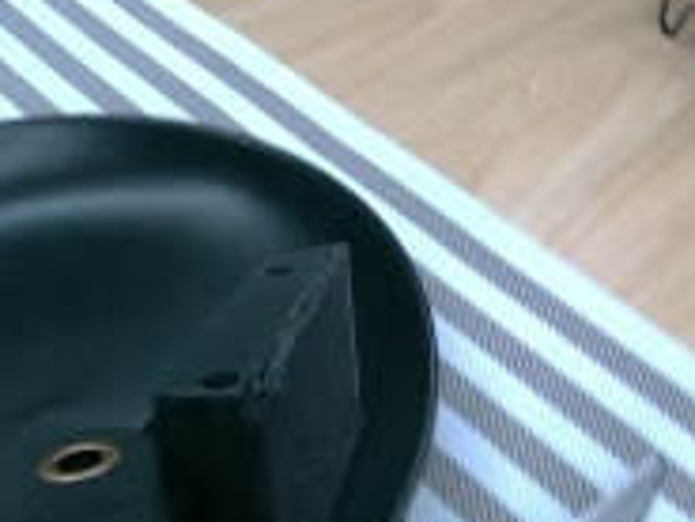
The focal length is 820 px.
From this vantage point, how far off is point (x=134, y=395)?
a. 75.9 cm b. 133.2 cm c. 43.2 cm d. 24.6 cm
d

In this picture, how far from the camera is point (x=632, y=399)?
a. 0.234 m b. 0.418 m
a

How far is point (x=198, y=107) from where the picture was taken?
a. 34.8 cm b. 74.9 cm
a

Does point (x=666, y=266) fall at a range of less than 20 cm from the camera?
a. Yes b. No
b

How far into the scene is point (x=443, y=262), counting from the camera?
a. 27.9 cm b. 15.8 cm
a

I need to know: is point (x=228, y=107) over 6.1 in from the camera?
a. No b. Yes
b

